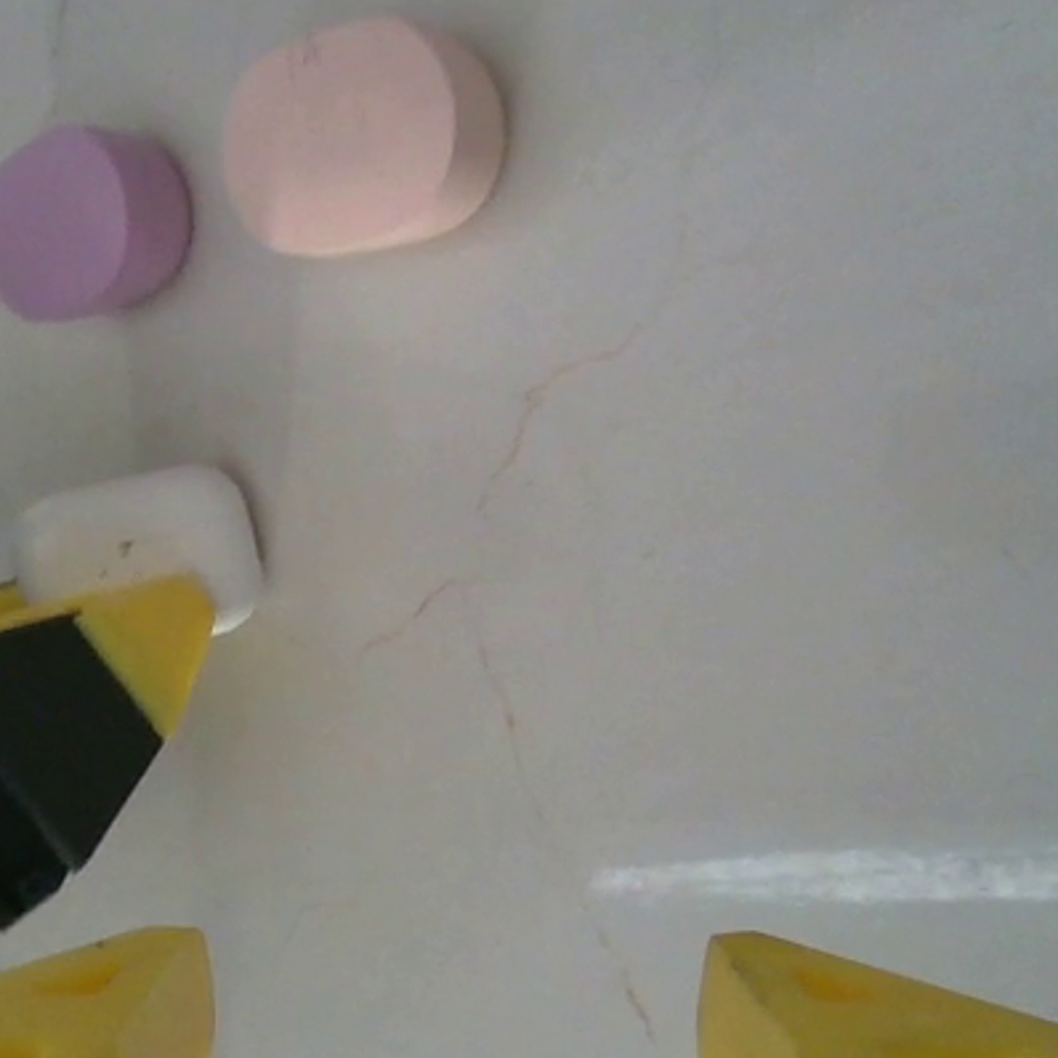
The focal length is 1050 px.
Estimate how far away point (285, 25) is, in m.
0.230
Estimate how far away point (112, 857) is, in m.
0.359
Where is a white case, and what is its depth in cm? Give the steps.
Location: (142, 540)
Edge pixels: (17, 550), (259, 550)
Size in pixels = 259 - 17 = 242 px
True size ≈ 5.9 cm
Distance = focal length · true size / size in pixels = 1050 · 5.9 / 242 = 25.6 cm
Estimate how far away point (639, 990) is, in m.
0.248
